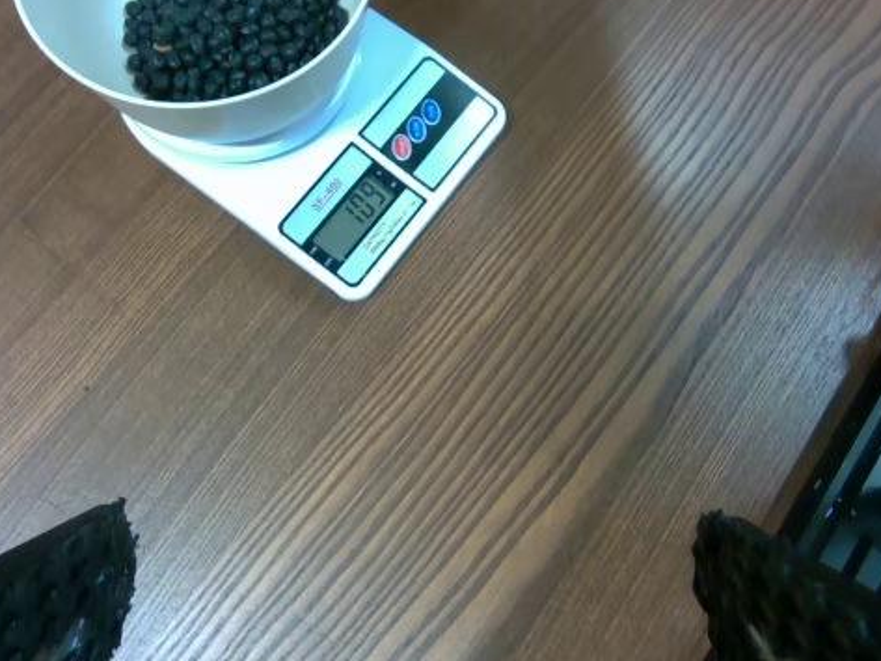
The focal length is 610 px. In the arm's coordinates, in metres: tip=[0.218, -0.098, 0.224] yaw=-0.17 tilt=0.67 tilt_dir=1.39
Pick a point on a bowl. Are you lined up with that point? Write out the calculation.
Bowl: pixel (73, 19)
Going straight down, the gripper lands at: (423, 484)
Error right in the image: about -0.177 m
Error up in the image: about 0.224 m
Image right, in the arm's axes = (cos(yaw), sin(yaw)) = (cos(-0.17), sin(-0.17)) = (0.986, -0.169)
Image up, in the arm's axes = (-sin(yaw), cos(yaw)) = (0.169, 0.986)
Move = error right * image right + error up * image up = -0.177 * (0.986, -0.169) + 0.224 * (0.169, 0.986) = (-0.137, 0.251) m
Goal = tip + move = (0.218, -0.098) + (-0.137, 0.251) = (0.081, 0.153) m
Length of the move = sqrt((-0.137)^2 + 0.251^2) = 0.286 m
Lined up (within 0.02 m)? 0.286 >= 0.02, so no
